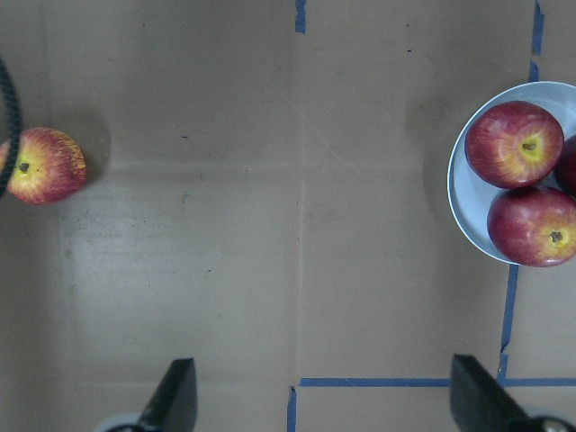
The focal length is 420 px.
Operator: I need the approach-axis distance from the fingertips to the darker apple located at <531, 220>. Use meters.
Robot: About 0.224 m.
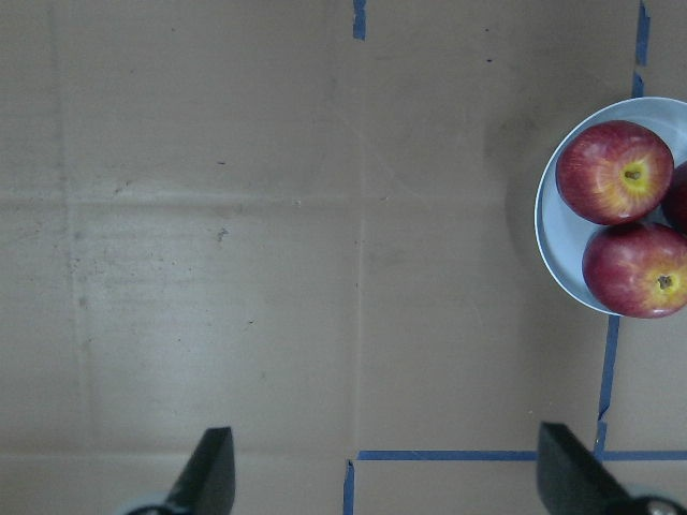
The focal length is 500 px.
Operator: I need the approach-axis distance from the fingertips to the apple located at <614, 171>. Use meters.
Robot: About 0.211 m.
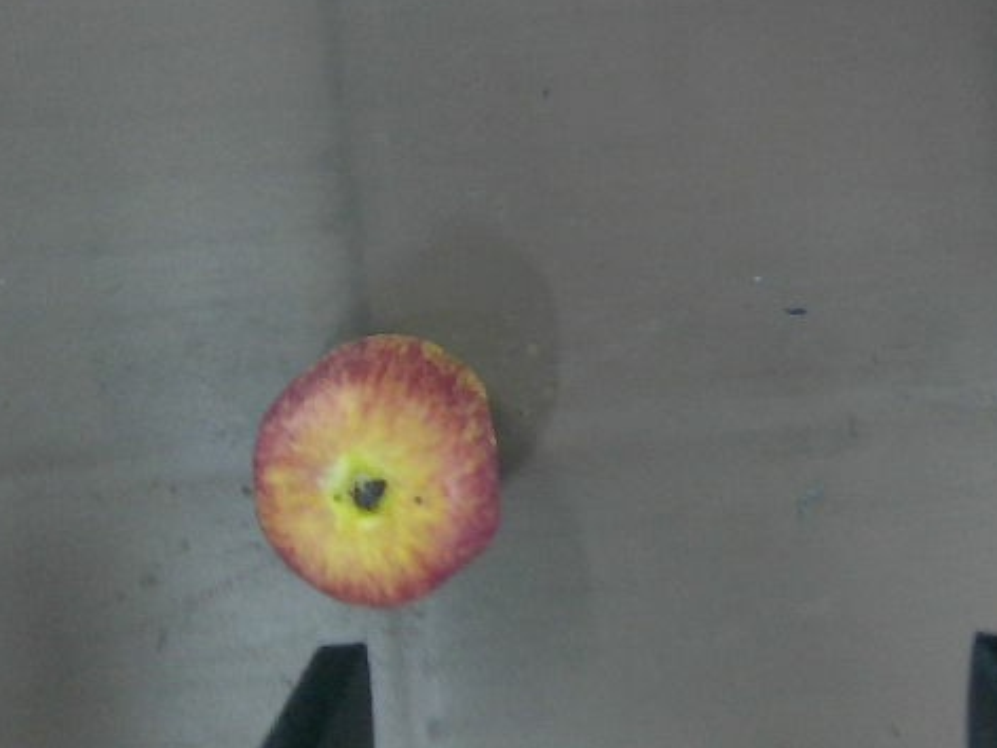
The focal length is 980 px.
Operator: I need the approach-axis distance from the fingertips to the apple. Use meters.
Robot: About 0.083 m.
